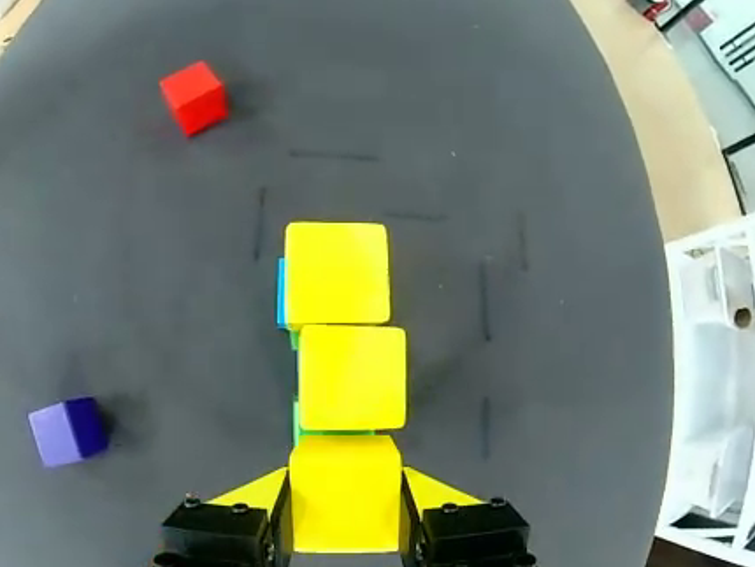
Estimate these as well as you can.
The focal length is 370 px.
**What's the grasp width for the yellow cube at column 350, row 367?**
2.9 cm

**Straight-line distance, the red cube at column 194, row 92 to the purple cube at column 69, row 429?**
18.9 cm

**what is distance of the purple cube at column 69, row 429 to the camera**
13.5 cm

